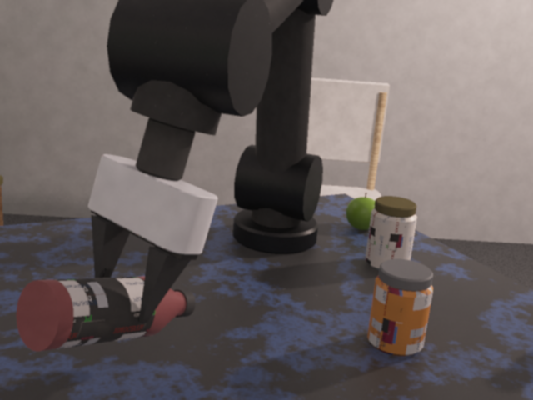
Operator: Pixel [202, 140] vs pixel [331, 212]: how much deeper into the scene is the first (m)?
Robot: Roughly 1.835 m.
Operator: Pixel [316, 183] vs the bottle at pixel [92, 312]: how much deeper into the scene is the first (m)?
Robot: Roughly 0.483 m.
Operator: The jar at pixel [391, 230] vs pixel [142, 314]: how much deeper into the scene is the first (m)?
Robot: Roughly 0.357 m.
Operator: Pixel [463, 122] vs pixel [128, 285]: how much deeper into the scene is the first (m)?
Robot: Roughly 2.490 m.
